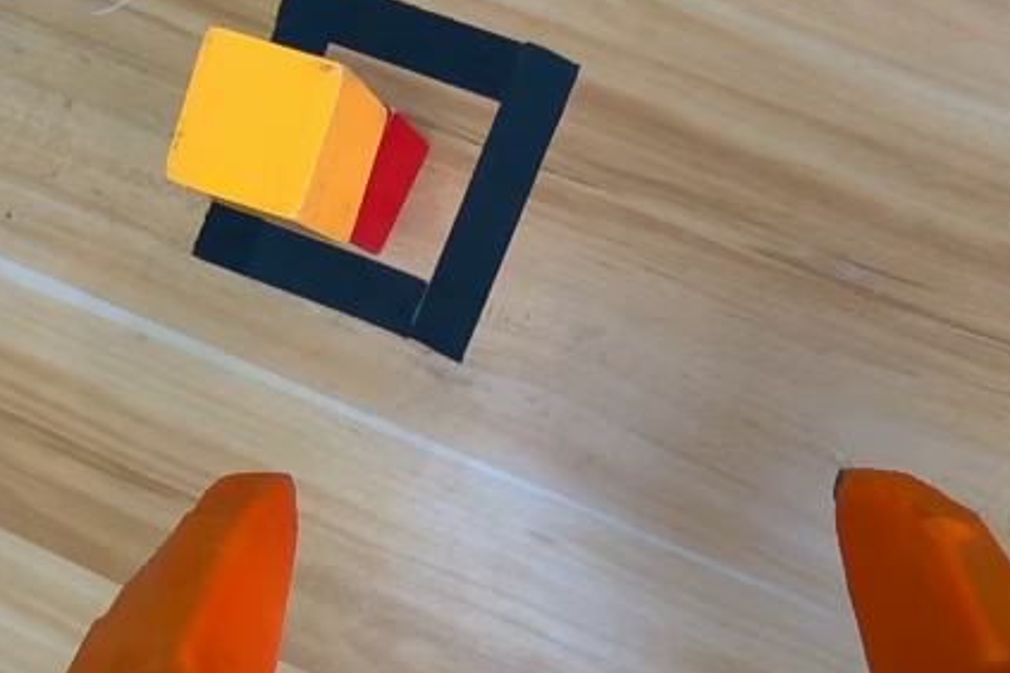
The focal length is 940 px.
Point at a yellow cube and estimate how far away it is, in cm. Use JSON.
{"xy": [278, 134], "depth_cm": 23.2}
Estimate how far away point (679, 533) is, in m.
0.303
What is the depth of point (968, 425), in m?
0.287
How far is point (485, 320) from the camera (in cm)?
30.8
